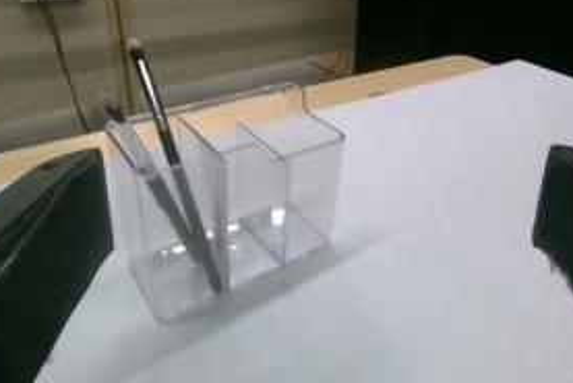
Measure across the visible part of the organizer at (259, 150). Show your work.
Real span ≈ 11.2 cm
Edges: (212, 101), (252, 279)
Span in pixels = √((252 - 212)² + (279 - 101)²) = 182 px
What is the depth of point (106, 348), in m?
0.238
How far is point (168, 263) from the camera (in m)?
0.237
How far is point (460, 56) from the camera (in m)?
0.745
